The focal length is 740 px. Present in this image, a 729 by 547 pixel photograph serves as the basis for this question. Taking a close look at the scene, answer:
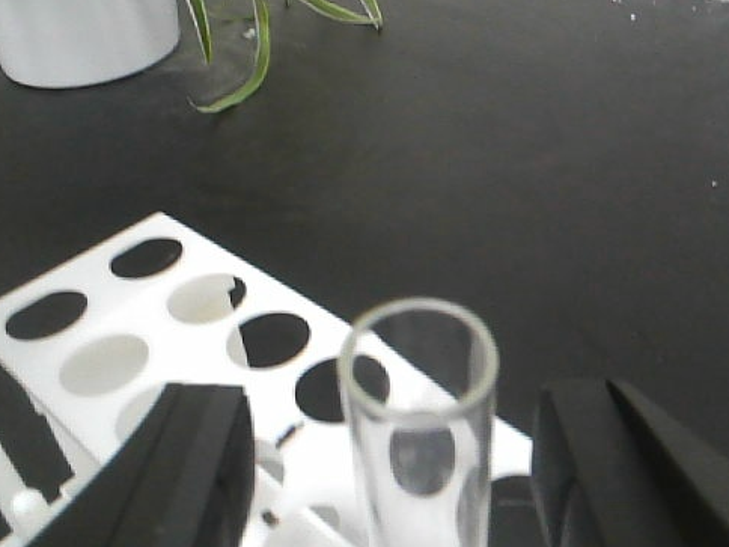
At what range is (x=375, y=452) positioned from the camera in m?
0.097

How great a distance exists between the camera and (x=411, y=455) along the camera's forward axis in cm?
9.6

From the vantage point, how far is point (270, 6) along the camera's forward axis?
695 mm

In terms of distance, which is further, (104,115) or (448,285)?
(104,115)

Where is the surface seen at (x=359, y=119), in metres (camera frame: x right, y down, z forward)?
(-0.004, -0.108, 0.517)

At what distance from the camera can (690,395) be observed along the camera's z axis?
1.018ft

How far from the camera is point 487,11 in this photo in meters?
0.648

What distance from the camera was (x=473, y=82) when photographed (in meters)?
0.546

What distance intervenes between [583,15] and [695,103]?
6.66 inches

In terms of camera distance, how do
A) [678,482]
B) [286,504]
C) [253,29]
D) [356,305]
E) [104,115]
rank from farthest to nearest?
[253,29] → [104,115] → [356,305] → [286,504] → [678,482]

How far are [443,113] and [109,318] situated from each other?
33.6 centimetres

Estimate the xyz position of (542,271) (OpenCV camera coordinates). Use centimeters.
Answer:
(9.1, -0.1, 37.7)

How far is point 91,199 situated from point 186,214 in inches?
2.66

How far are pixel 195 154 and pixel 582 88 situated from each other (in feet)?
0.902

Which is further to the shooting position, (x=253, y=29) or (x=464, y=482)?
(x=253, y=29)

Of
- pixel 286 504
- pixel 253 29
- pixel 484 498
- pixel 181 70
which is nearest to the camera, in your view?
pixel 484 498

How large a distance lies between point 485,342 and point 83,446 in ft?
0.440

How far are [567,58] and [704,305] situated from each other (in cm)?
28.1

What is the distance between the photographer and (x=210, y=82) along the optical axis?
1.911 feet

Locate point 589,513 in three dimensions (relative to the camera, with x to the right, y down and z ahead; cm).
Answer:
(2.6, 2.8, 8.8)

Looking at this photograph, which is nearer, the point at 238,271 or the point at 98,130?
the point at 238,271

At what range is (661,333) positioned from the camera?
0.338 meters

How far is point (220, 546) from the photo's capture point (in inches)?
3.73
